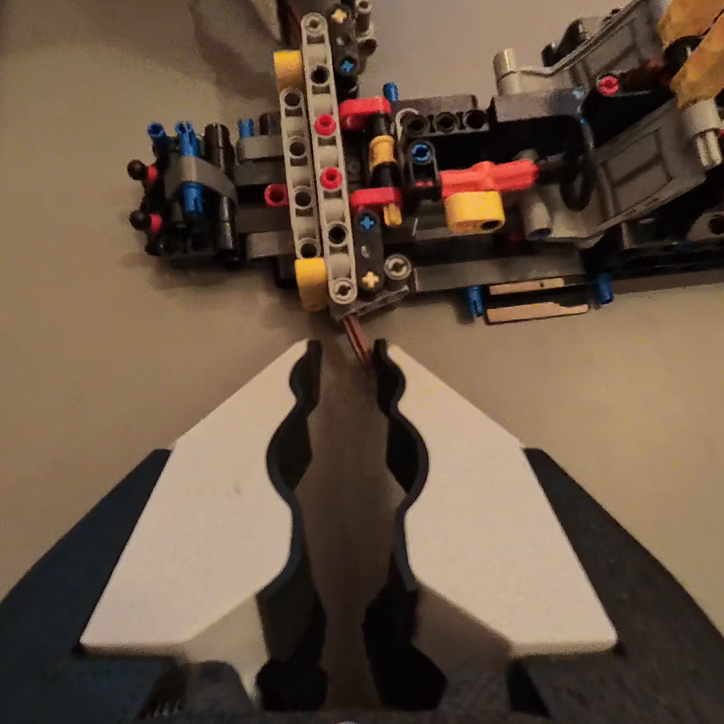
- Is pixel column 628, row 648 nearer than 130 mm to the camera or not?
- Yes
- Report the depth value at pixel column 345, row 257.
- 140 mm
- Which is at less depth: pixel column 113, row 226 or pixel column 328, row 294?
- Pixel column 328, row 294
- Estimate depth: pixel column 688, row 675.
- 58 mm
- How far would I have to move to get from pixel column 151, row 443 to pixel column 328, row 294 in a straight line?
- 68 mm
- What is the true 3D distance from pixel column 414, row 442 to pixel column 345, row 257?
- 63 mm
